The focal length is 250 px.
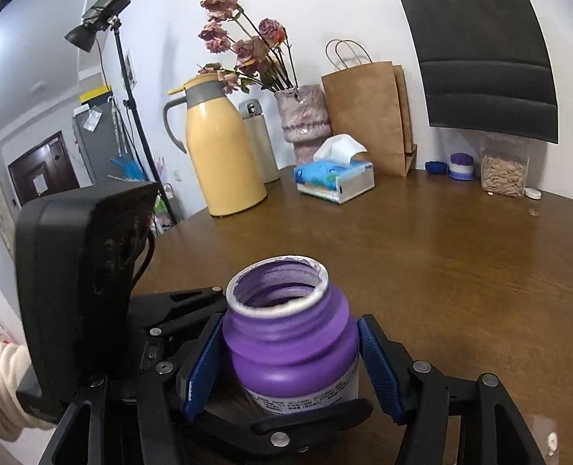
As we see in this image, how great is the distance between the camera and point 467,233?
27.7cm

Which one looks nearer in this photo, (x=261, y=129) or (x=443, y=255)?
(x=443, y=255)

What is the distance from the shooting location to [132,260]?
106 mm

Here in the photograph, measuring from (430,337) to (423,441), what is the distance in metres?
0.16

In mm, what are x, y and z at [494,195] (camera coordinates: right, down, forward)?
(382, -76, 343)

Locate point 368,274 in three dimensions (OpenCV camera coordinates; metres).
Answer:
(0.090, 0.045, 0.265)

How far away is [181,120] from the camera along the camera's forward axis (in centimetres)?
121.6

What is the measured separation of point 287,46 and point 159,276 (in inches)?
24.17

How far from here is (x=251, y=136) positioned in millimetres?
605

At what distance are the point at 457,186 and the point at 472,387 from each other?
0.47 meters

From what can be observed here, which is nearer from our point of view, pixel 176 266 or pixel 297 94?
pixel 176 266

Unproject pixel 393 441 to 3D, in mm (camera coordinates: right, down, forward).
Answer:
(68, 132, 108)

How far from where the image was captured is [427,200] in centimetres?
38.4

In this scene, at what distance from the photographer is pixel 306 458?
11.4cm

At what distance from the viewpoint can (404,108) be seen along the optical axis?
1.523ft

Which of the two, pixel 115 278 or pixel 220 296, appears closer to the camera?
pixel 115 278

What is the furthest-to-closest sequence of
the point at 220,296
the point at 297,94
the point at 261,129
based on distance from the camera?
1. the point at 261,129
2. the point at 297,94
3. the point at 220,296

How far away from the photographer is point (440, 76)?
310 mm

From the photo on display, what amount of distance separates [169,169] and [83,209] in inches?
73.23

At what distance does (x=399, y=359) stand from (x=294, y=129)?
61.3 cm

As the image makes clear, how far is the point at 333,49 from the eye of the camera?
517mm

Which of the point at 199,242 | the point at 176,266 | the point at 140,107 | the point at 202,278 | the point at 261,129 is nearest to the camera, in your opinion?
the point at 202,278

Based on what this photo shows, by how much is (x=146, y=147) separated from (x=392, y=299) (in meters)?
0.98
